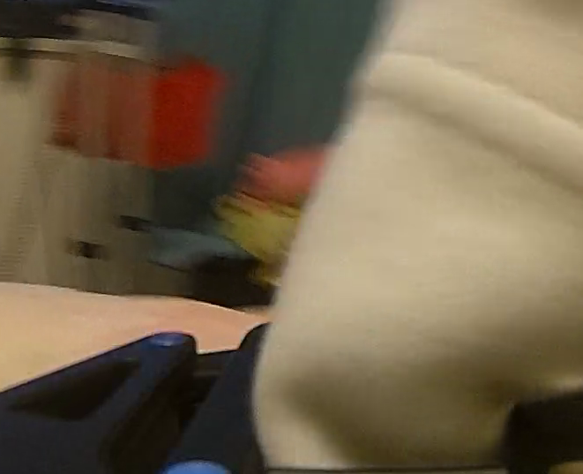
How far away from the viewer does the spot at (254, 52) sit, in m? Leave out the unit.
1.51

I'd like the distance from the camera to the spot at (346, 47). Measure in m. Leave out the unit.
1.48

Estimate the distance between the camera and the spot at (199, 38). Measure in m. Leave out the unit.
1.51

